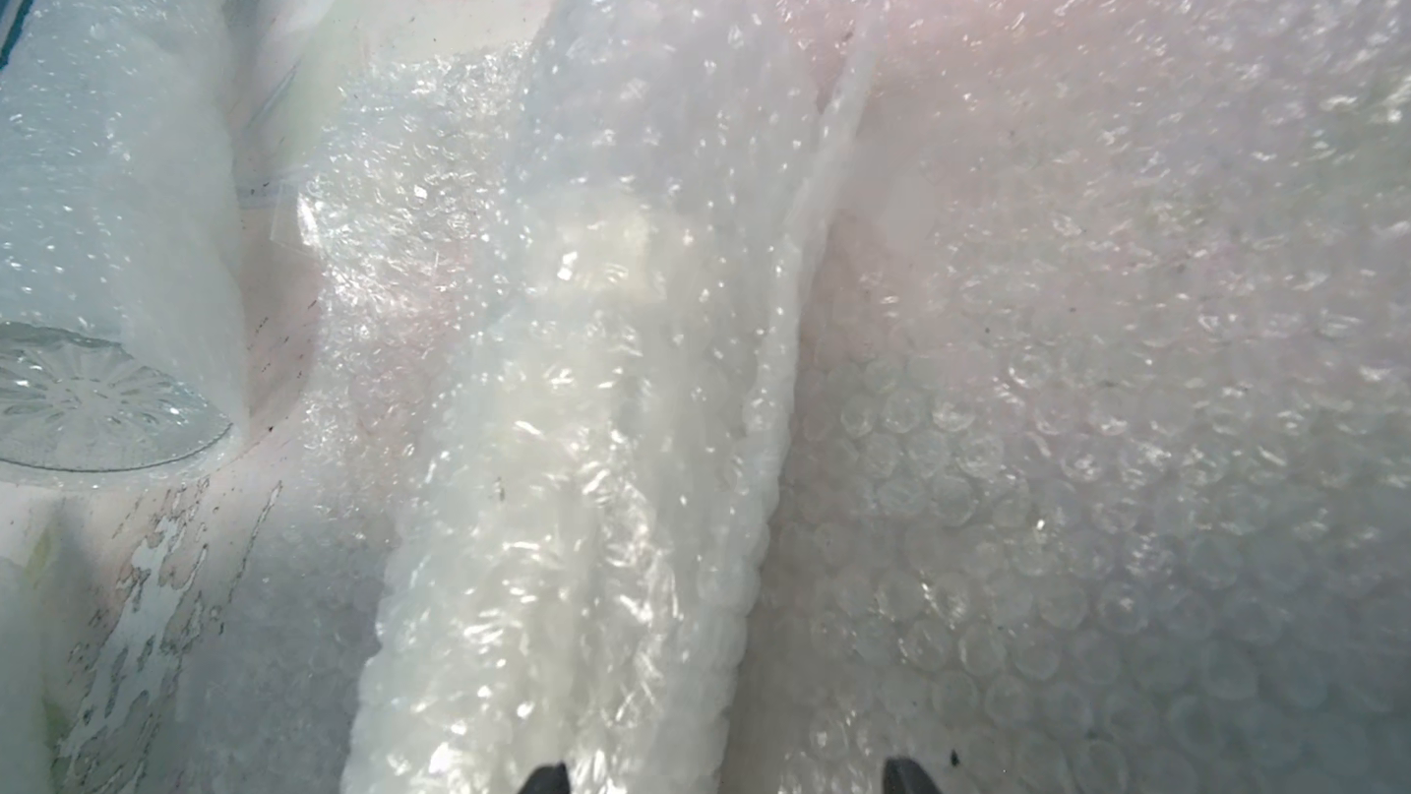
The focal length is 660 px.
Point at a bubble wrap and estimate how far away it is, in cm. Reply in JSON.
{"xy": [59, 362], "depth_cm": 21.6}
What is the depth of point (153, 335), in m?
0.221
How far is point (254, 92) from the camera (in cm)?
35.1
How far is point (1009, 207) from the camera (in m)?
0.168
